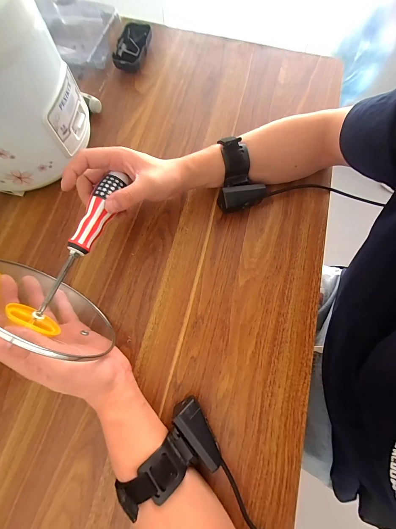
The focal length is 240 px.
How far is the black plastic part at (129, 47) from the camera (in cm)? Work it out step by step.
Opposite edges: (141, 22), (123, 71)
True size ≈ 10.5 cm
Size in the image = √((141 − 123)² + (71 − 22)²) = 52 px
Distance = focal length × true size ÷ size in the image = 240 × 10.5 ÷ 52 = 48.5 cm
